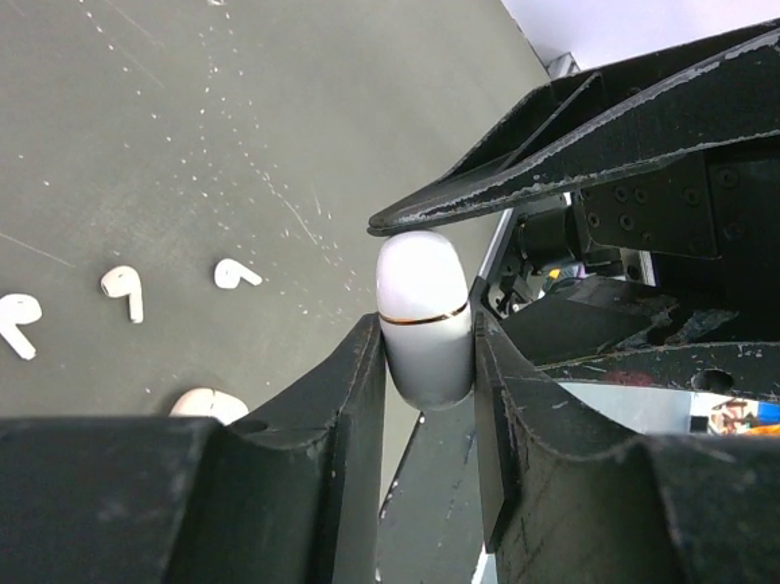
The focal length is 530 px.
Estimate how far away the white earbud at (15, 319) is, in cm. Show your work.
Physical span ~ 2.6 cm
Edges: (12, 347), (19, 293)
Apparent span = sqrt((19 - 12)**2 + (347 - 293)**2) = 54 px
Depth = focal length * physical span / apparent span = 530 * 2.6 / 54 = 25.5 cm
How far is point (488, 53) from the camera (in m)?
0.581
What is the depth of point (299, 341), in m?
0.363
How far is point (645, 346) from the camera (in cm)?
14.1
